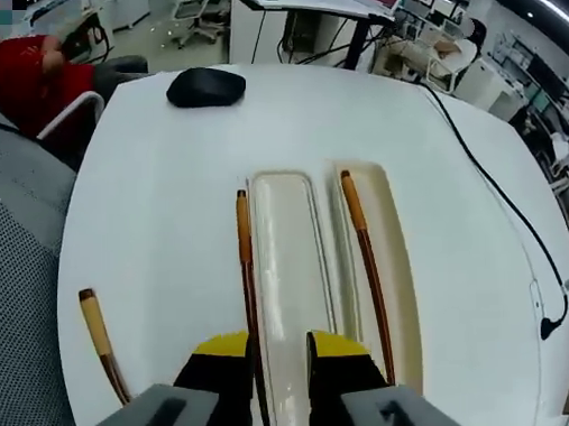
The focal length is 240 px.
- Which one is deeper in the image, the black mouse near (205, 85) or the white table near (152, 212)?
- The black mouse is further.
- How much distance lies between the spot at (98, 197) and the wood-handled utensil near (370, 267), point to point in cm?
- Somewhere around 25.6 cm.
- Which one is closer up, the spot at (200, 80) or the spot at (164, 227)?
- The spot at (164, 227) is closer.
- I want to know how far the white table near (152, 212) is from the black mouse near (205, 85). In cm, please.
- Looks like 16.6 cm.
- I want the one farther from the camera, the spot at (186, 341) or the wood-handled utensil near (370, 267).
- the wood-handled utensil near (370, 267)
